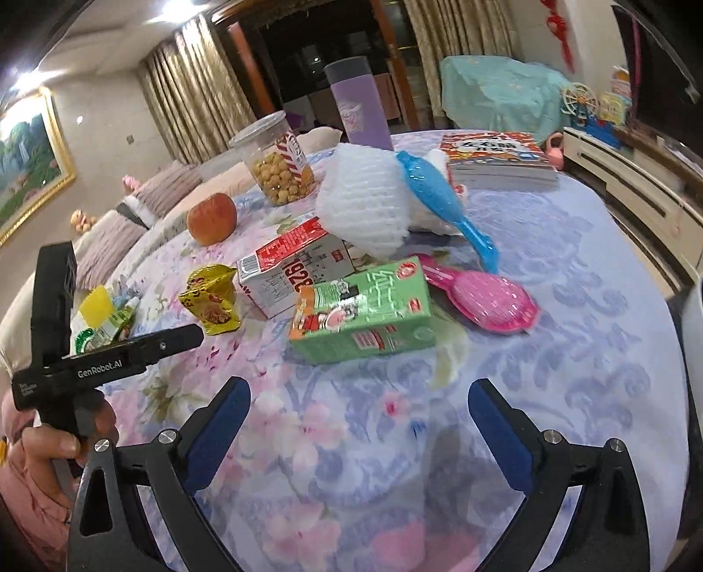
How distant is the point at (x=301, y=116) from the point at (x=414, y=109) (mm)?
1757
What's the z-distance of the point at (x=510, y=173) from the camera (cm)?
26.2
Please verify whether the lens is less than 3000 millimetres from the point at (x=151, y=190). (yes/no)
Yes
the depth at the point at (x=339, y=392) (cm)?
15.7
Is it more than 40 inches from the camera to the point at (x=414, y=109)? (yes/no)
Yes
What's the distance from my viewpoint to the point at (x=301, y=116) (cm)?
304.0
